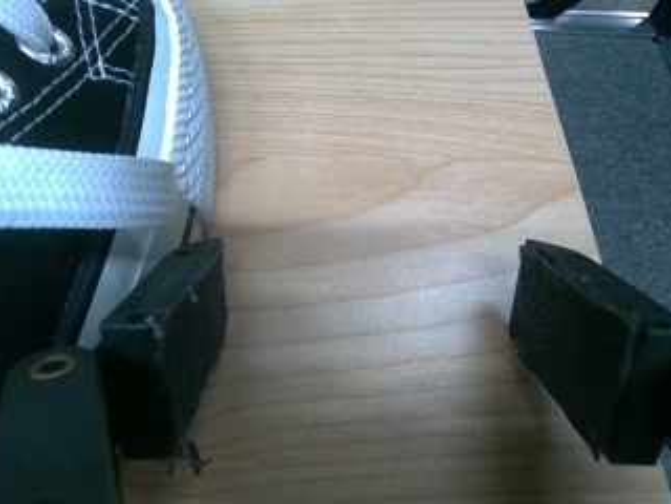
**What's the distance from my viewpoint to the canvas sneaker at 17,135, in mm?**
80 millimetres

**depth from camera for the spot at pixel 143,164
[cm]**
8 centimetres

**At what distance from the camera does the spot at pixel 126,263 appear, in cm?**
8 centimetres

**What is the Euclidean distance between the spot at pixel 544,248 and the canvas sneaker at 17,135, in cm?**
10 centimetres

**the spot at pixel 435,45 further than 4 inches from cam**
Yes

